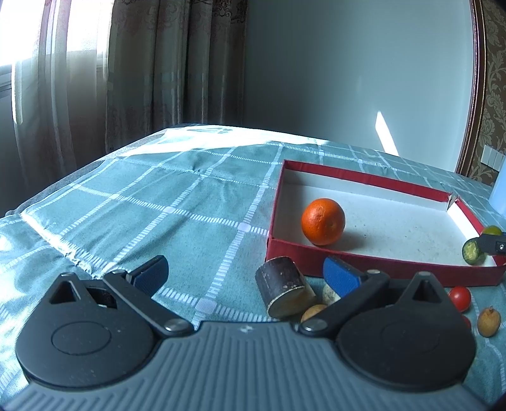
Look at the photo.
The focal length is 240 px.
If a curtain were drawn across the photo starting from the right edge, would the checked cloth seen at x=177, y=202 be hidden before the centre is?
no
If the orange seen at x=322, y=221 and the dark round block seen at x=283, y=289 were lined up directly in front of the lens without changing how far each is from it, which would stay fully visible, the dark round block seen at x=283, y=289 or the orange seen at x=322, y=221?
the dark round block
Would the lens need a longer focus distance for the dark round block seen at x=283, y=289 than for the orange seen at x=322, y=221?
no
